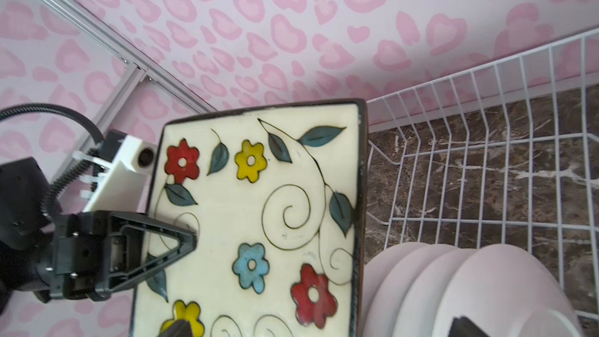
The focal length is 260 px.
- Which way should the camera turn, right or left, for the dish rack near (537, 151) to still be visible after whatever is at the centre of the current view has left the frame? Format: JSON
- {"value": "right"}
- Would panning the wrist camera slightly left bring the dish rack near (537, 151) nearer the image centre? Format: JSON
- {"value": "no"}
